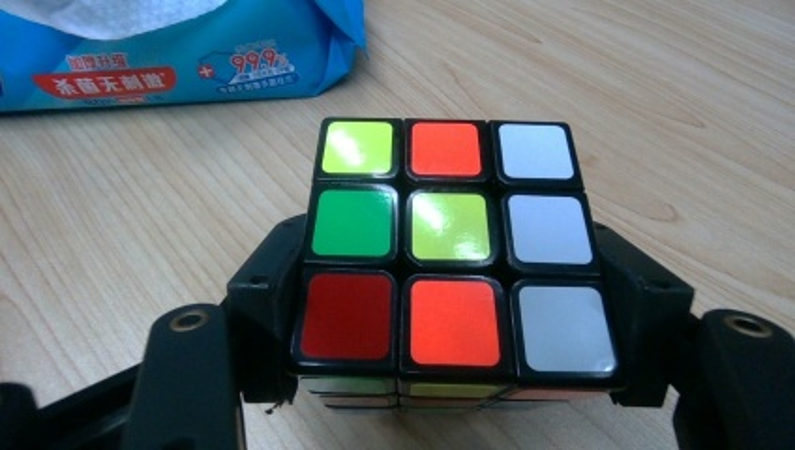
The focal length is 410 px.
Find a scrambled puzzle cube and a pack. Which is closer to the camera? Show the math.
Scrambled puzzle cube: at (450, 250), depth ≈ 6.6 cm
Pack: at (177, 57), depth ≈ 17.9 cm
Compare the depths: 6.6 < 17.9
Answer: scrambled puzzle cube
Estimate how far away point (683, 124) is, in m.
0.202
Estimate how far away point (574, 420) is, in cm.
12.9
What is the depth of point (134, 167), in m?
0.186
